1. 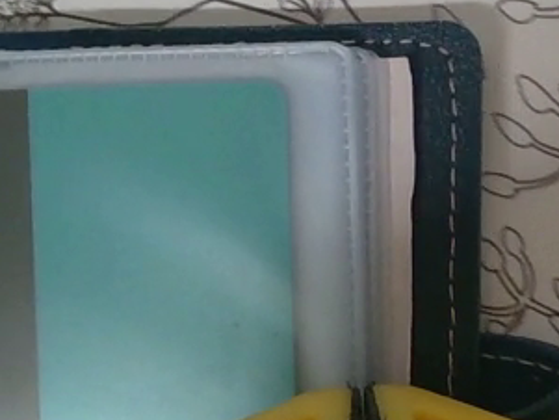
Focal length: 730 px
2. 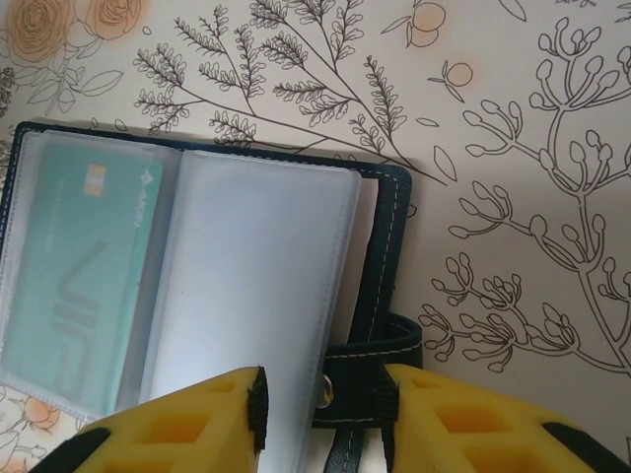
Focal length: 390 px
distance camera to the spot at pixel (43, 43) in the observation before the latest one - 112 mm
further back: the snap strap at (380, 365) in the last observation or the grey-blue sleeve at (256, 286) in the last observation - The grey-blue sleeve
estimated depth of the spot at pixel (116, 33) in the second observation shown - 148 mm
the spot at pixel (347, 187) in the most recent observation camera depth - 104 mm
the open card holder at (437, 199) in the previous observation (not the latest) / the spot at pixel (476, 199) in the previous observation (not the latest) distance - 5 mm
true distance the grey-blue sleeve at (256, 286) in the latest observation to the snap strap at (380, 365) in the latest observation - 41 mm
